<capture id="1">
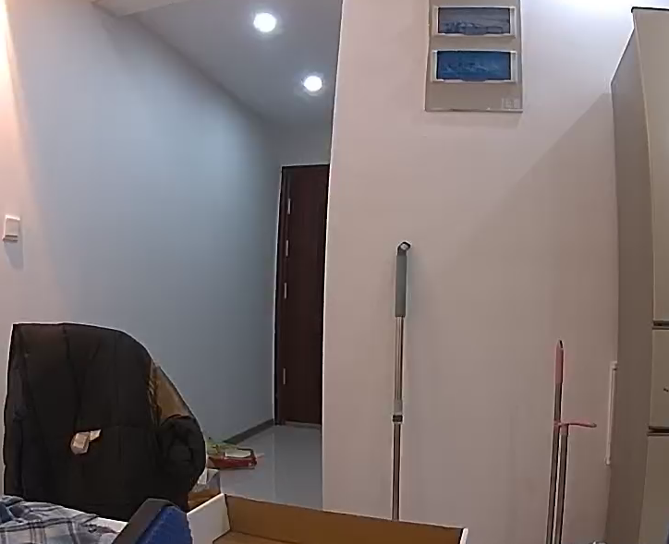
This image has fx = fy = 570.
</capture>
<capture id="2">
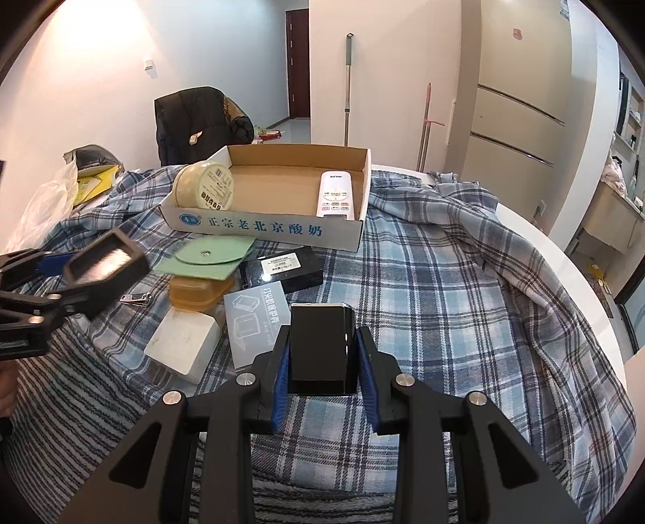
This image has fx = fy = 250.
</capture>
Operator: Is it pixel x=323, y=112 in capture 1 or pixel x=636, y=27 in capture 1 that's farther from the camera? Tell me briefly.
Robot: Pixel x=323, y=112 in capture 1 is further.
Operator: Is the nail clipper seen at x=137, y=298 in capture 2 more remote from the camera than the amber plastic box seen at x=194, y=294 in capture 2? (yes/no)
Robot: Yes
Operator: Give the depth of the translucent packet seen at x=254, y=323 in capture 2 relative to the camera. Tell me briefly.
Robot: Close to 0.16 m.
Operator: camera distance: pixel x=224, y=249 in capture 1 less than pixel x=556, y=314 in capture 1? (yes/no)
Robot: No
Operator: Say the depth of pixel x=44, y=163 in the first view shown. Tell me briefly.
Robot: About 2.20 m from the camera.
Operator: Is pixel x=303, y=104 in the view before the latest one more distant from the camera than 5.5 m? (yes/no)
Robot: No
